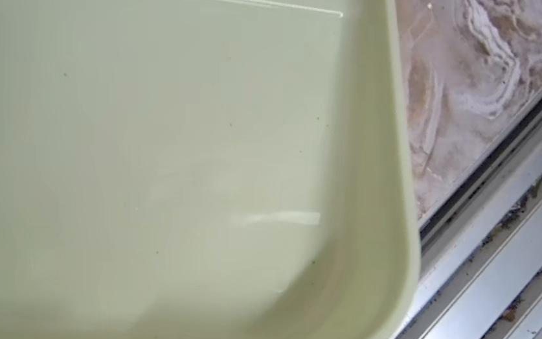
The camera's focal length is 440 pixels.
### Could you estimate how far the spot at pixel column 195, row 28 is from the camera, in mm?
Close to 133 mm.

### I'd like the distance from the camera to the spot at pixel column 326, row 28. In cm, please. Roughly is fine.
15 cm from the camera.

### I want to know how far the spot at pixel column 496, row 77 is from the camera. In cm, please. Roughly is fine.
26 cm.

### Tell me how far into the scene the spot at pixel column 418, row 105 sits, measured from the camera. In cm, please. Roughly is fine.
Roughly 24 cm from the viewpoint.

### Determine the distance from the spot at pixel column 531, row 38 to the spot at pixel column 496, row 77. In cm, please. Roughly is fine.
3 cm or so.

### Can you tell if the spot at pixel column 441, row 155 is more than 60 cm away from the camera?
no

